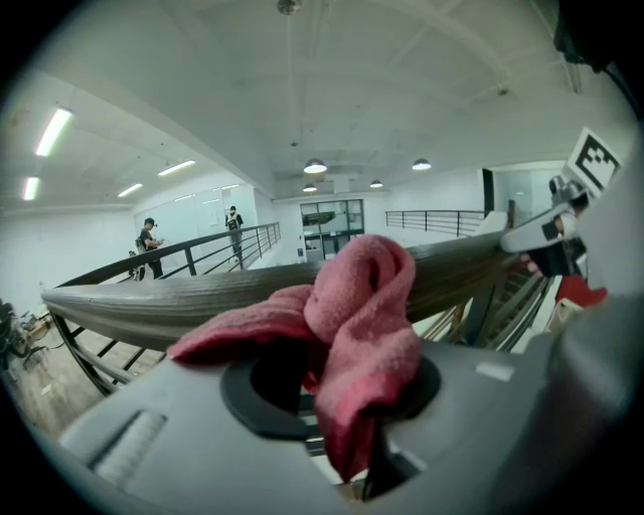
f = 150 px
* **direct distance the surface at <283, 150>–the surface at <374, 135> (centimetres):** 299.0
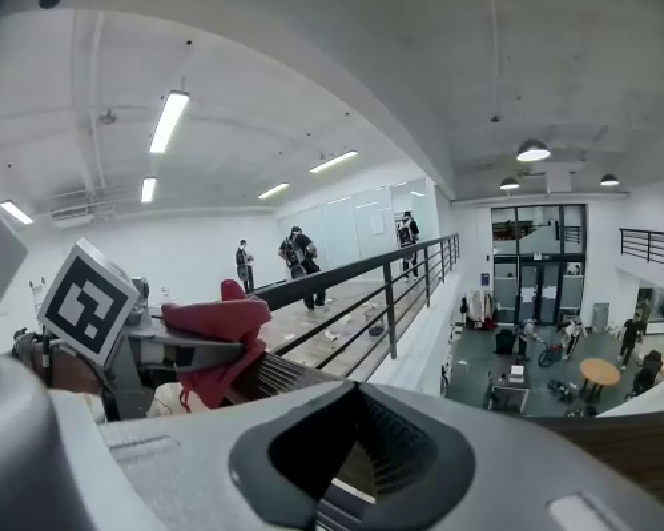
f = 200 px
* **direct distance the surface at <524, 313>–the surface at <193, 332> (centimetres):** 876.6
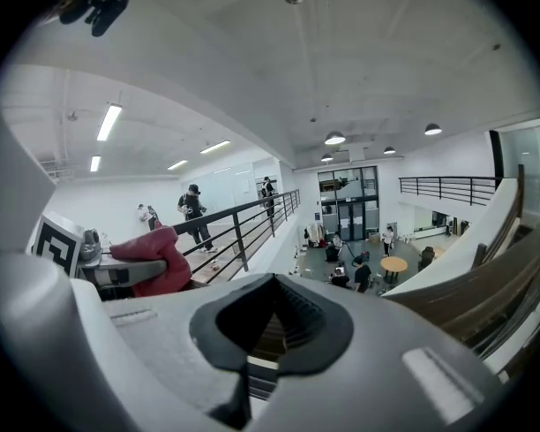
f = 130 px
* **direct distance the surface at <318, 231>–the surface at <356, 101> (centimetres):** 625.7
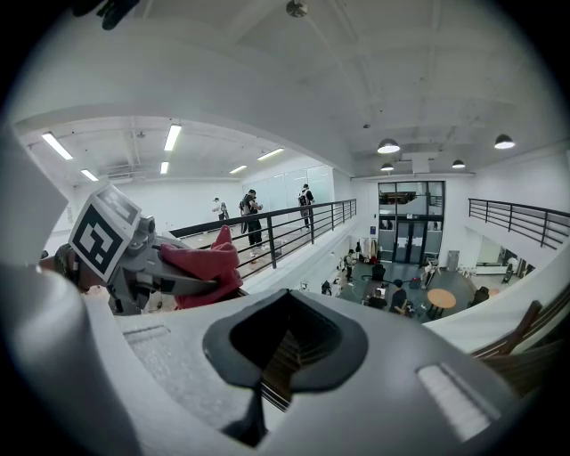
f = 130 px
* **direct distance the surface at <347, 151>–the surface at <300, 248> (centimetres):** 456.6
